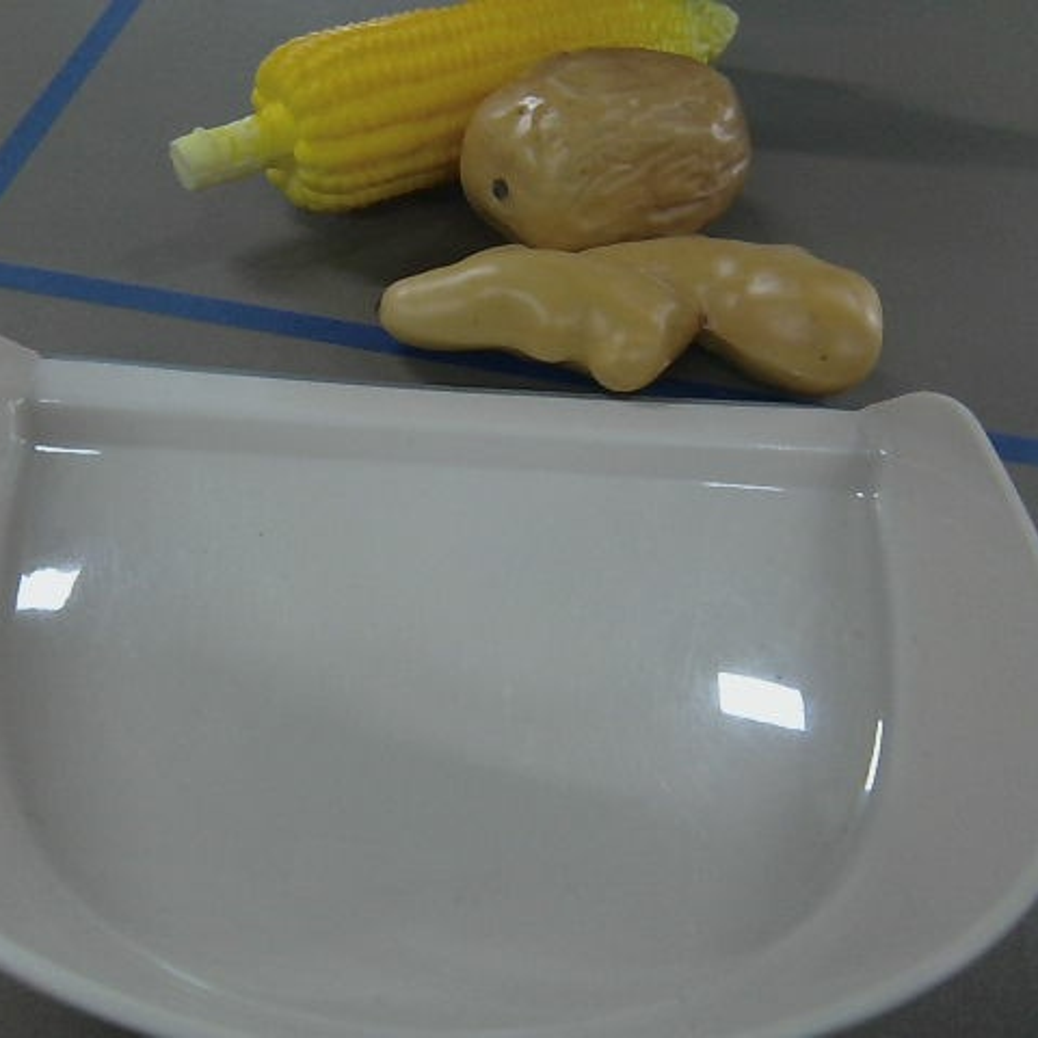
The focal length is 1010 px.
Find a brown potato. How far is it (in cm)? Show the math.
Position in the image: (608, 145)
Opposite edges: (461, 168), (744, 124)
Size in the image = √((744 - 461)² + (168 - 124)²) = 286 px
Real size ≈ 8.2 cm
Distance from the camera = focal length × real size / size in the image = 1010 × 8.2 / 286 = 29.0 cm
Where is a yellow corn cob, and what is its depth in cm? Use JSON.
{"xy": [364, 107], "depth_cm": 28.1}
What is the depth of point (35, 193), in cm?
30.7
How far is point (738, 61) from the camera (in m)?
0.387
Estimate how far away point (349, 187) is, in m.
0.292
